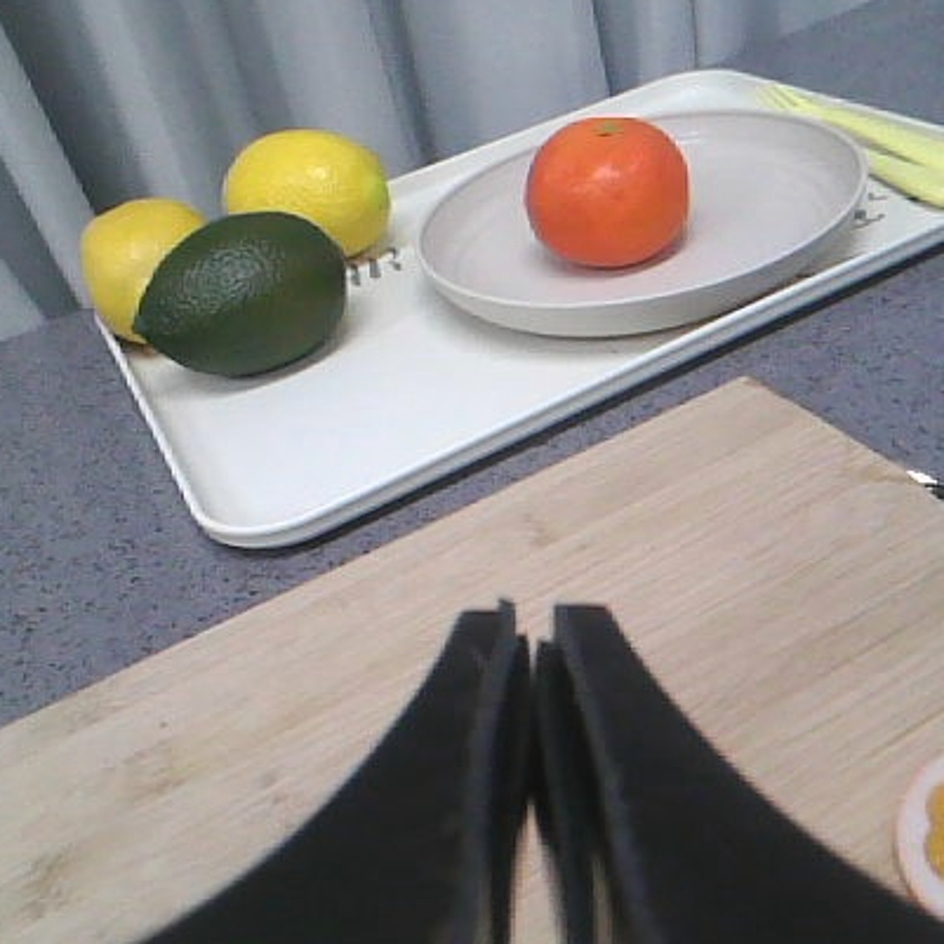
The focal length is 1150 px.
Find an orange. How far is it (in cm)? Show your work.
Position in the image: (606, 189)
Edge pixels: (526, 193), (688, 193)
Span in pixels = 688 - 526 = 162 px
Physical span ≈ 6.9 cm
Distance = focal length * physical span / span in pixels = 1150 * 6.9 / 162 = 49.0 cm
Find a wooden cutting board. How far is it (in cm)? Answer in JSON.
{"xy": [825, 617], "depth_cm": 29.2}
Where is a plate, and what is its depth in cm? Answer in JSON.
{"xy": [778, 182], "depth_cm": 54.6}
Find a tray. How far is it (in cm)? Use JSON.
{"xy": [422, 389], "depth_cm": 45.9}
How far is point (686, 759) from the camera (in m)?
0.087
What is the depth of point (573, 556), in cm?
33.3
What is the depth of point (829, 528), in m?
0.320
